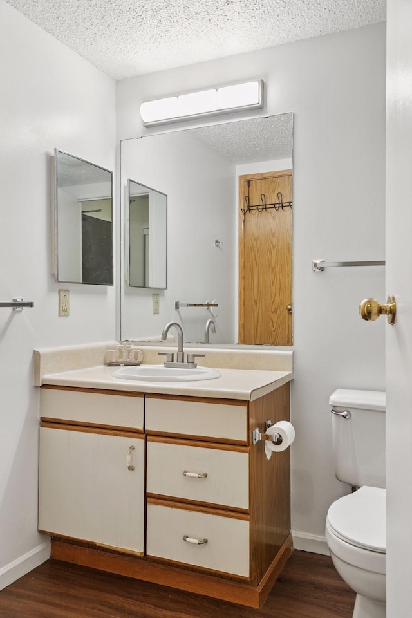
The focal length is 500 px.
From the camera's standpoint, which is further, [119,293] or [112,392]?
[119,293]

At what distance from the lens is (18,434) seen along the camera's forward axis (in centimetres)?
211

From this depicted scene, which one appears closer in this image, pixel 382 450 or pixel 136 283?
pixel 382 450

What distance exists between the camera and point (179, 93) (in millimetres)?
2625

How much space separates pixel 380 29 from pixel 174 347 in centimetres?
178

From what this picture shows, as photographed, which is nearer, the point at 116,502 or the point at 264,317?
the point at 116,502

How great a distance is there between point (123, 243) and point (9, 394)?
1058 mm

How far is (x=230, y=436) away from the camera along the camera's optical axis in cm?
184

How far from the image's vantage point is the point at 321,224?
7.59ft

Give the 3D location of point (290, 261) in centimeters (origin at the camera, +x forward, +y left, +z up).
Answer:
(237, -40, 23)

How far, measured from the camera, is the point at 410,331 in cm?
69

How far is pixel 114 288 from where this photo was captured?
9.06ft

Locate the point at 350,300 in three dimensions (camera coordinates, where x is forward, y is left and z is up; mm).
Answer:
(2254, -656, 39)

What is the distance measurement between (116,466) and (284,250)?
4.06ft

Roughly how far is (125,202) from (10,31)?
3.14ft

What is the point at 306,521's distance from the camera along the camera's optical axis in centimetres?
233

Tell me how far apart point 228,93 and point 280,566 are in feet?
7.25

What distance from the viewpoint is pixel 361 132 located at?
2.23m

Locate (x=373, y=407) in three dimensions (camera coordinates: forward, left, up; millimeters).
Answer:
(1979, -665, -391)

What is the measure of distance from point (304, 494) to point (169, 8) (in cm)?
224

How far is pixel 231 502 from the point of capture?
1827 mm
